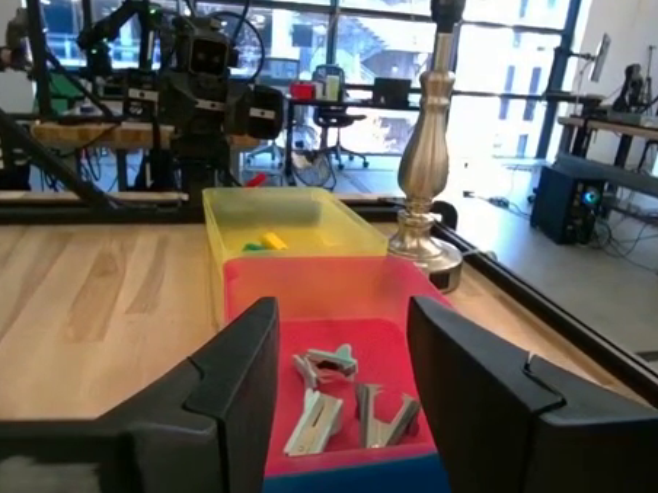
1. Of the point at x=179, y=284 and the point at x=609, y=47, which is a longer way from the camera? Reply in plain English.
The point at x=609, y=47 is the farther one.
2. In this photo, does the point at x=216, y=172 lie less than 48 inches from the point the shot was taken from? Write 1 for yes and 0 for no.
1
3. how far apart the point at x=609, y=47 and the point at x=54, y=214
Use inches. Reply in plain English.
That's roughly 167.9 inches.
